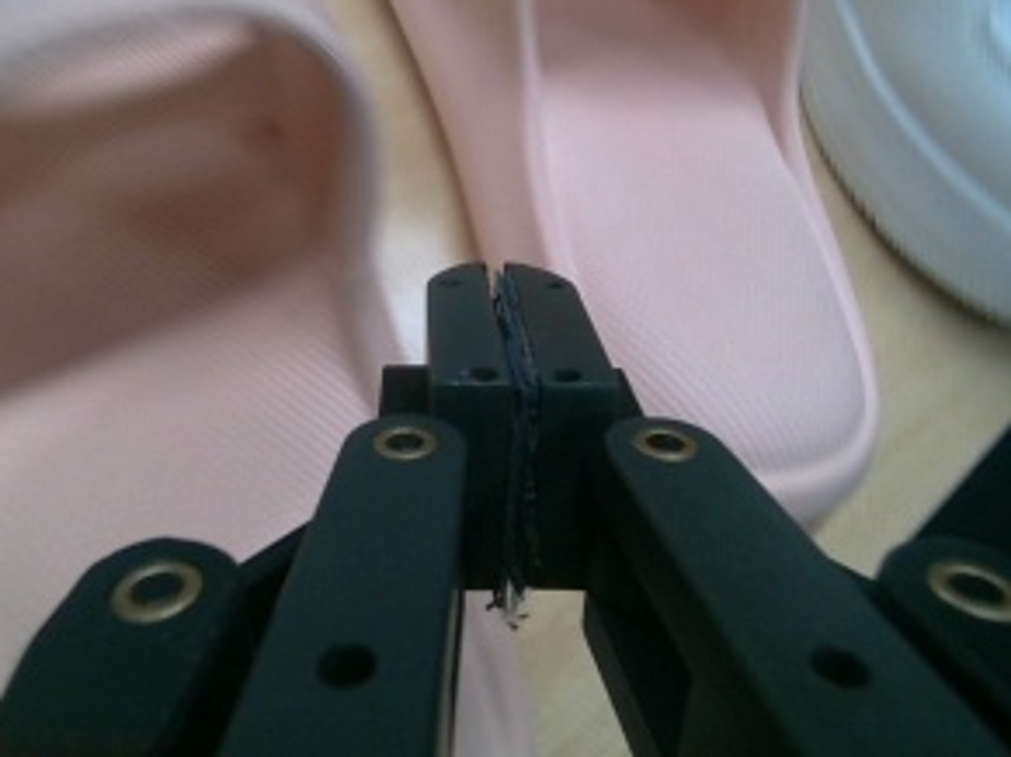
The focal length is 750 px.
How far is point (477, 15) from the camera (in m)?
0.188
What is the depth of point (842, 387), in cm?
16.7
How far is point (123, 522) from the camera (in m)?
0.151
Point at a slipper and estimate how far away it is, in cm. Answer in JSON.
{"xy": [599, 36], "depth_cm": 22.1}
